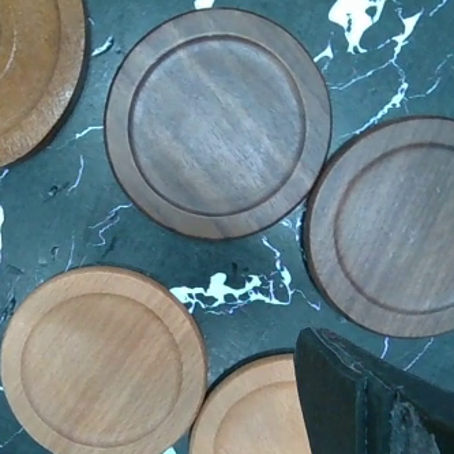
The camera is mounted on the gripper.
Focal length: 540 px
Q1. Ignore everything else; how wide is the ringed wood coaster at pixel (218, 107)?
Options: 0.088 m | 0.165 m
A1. 0.088 m

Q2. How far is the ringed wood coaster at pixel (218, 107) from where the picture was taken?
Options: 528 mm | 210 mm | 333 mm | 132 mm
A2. 210 mm

